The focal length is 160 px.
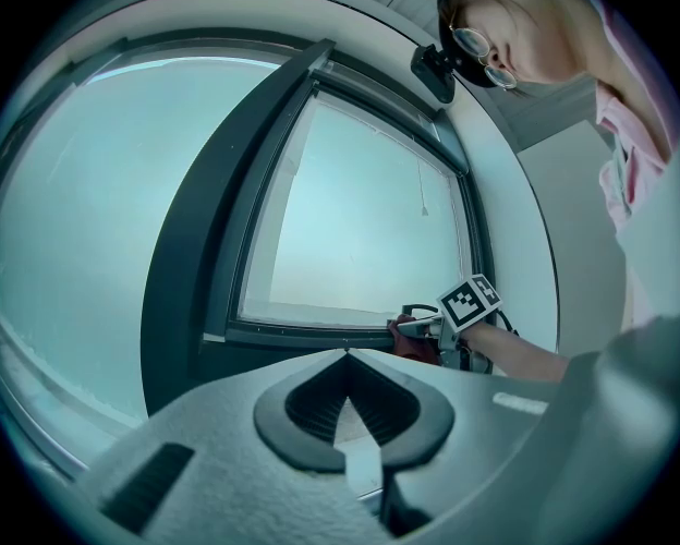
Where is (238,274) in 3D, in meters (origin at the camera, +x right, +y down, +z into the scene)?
(-0.163, 0.003, 0.239)

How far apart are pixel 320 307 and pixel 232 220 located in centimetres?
23.8

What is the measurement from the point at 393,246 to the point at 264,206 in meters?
0.36

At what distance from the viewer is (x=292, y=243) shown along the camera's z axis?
346mm

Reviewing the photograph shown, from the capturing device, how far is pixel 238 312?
246 mm

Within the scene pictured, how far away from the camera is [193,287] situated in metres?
0.17

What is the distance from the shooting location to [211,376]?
190 millimetres

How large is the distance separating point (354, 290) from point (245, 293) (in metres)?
0.24

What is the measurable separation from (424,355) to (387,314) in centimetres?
14.9

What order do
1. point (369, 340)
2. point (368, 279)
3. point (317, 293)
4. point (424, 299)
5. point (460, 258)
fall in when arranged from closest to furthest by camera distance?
point (369, 340) → point (317, 293) → point (368, 279) → point (424, 299) → point (460, 258)

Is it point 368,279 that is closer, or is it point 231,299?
point 231,299

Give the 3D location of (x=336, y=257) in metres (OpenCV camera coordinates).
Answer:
(-0.009, -0.035, 0.383)

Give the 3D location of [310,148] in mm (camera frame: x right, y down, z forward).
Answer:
(-85, -351, 398)

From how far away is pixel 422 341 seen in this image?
0.944ft

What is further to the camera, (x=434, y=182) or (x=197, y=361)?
(x=434, y=182)

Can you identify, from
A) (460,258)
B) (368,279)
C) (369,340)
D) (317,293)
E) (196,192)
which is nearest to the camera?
(196,192)

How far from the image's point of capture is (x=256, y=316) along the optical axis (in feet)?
0.96

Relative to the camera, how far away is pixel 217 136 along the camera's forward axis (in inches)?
7.72

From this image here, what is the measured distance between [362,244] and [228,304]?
0.33 metres

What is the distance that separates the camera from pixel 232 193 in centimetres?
22.1

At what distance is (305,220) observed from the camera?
0.36m

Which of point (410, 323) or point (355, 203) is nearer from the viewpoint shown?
point (410, 323)

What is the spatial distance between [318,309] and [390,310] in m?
0.20
